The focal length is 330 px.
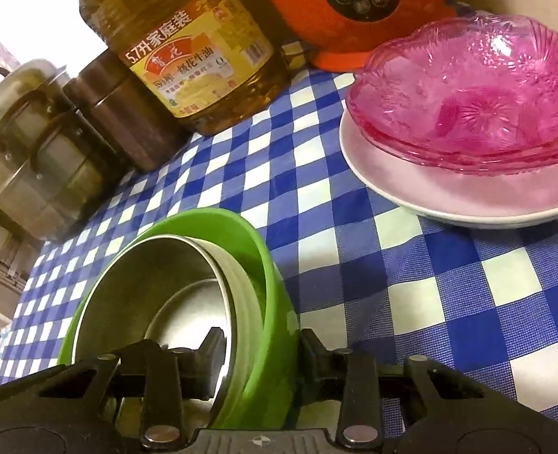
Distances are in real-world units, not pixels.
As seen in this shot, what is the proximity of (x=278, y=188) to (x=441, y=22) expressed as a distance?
20.9cm

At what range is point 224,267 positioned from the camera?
13.2cm

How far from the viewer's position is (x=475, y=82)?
0.216 meters

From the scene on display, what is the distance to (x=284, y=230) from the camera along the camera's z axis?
0.251m

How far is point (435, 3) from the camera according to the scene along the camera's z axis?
277 mm

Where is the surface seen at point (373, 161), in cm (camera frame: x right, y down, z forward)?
(5.7, -4.0, 19.6)

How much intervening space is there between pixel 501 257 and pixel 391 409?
0.324 feet

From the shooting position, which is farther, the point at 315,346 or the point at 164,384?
the point at 315,346

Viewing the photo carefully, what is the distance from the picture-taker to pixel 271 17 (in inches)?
18.19

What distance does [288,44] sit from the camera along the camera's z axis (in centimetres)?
48.3

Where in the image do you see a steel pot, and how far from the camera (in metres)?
[21, 154], 0.386 metres

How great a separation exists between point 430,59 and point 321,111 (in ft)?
0.431

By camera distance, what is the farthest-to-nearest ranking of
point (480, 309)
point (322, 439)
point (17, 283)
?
point (17, 283) > point (480, 309) > point (322, 439)

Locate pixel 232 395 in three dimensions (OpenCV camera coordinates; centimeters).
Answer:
(-1.4, 5.4, 9.8)

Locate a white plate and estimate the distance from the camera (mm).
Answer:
[483, 202], 145 mm

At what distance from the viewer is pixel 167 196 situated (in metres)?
0.400

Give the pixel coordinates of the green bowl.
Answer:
(262, 268)

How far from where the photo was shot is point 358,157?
0.665 feet

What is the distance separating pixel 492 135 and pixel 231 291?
0.633 feet

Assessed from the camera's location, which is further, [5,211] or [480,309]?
[5,211]
